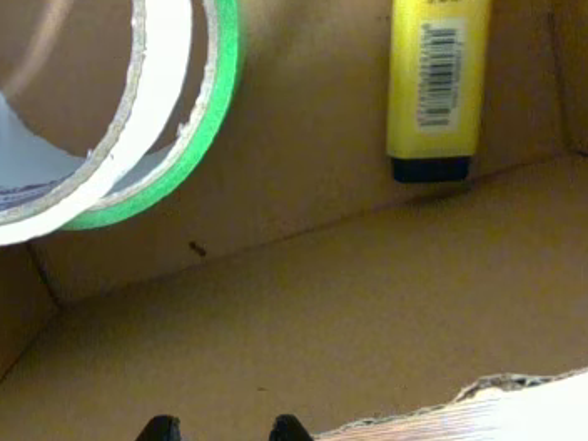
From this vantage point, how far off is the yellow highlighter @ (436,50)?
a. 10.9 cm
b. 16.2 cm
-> b. 16.2 cm
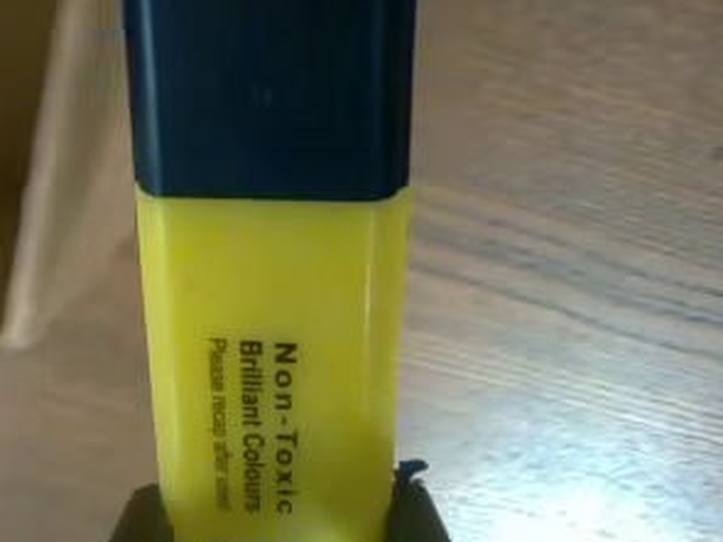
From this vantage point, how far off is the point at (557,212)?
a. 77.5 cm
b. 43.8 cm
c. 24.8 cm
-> c. 24.8 cm
